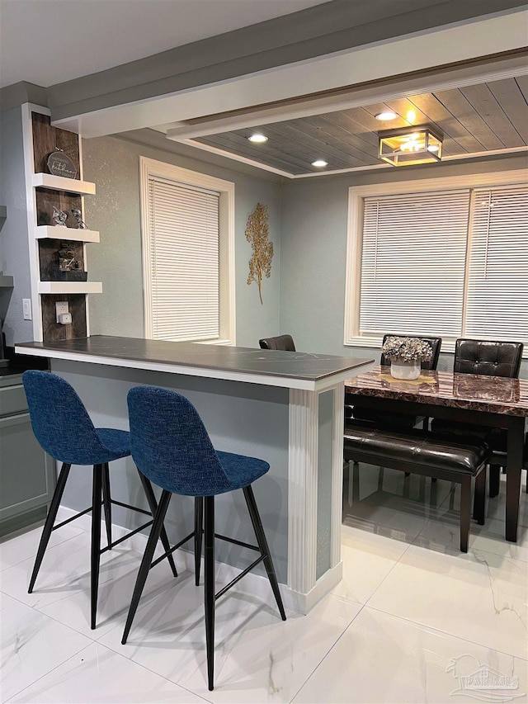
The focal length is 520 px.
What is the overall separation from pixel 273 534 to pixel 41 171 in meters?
2.41

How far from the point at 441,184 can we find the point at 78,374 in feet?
11.6

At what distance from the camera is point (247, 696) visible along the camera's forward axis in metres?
1.82

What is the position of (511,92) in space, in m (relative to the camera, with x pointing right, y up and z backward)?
(1.34, 1.40, -2.81)

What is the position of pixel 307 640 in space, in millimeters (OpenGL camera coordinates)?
(176, -1171, -2113)

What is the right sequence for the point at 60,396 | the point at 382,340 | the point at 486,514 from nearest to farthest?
the point at 60,396 → the point at 486,514 → the point at 382,340

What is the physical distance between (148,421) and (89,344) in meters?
1.35

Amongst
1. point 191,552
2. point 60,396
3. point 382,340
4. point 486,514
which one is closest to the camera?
point 60,396

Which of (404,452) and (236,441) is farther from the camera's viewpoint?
(404,452)

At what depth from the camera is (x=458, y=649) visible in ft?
6.79

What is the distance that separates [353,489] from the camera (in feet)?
12.1

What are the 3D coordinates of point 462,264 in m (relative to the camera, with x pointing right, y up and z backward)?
(1.80, 0.79, -4.71)

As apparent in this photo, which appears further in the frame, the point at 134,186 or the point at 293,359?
the point at 134,186

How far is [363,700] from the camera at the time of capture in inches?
70.9

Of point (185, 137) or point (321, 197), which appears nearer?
point (185, 137)

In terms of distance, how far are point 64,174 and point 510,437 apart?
9.91ft

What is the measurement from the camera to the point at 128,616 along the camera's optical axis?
6.86 feet

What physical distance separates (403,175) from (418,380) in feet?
7.27

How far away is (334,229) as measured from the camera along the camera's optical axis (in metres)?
5.23

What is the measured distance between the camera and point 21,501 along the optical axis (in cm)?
298

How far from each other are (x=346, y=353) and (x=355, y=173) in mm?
1754

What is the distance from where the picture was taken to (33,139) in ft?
9.75

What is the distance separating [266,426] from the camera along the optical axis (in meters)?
2.30
